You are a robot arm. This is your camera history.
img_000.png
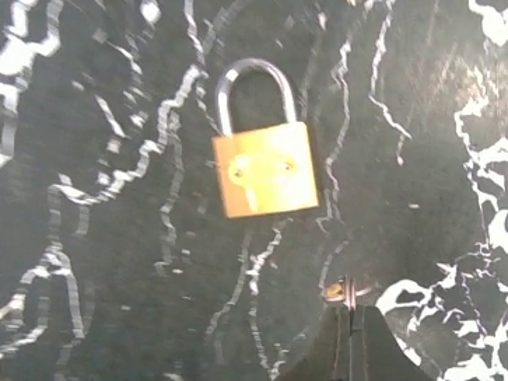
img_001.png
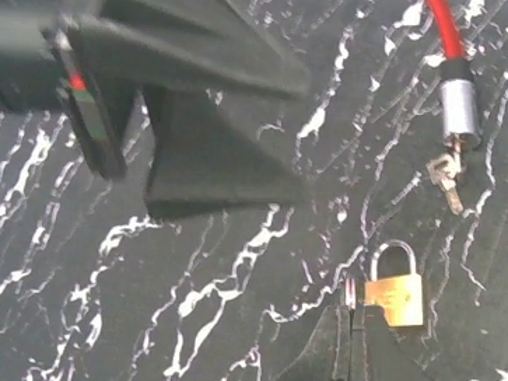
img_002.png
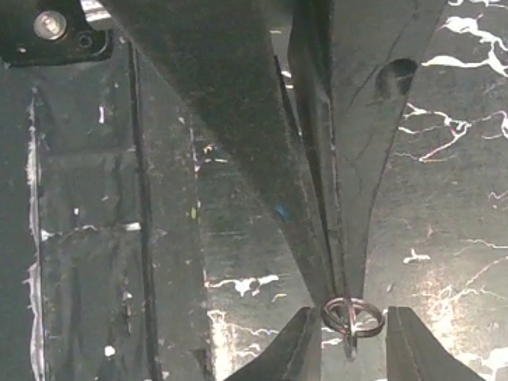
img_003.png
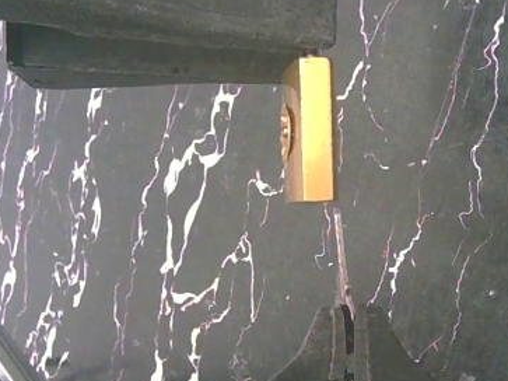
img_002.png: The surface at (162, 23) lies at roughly 3.4 in from the camera.
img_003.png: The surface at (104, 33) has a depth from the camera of 5.0 in.
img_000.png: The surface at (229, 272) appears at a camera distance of 9.8 in.
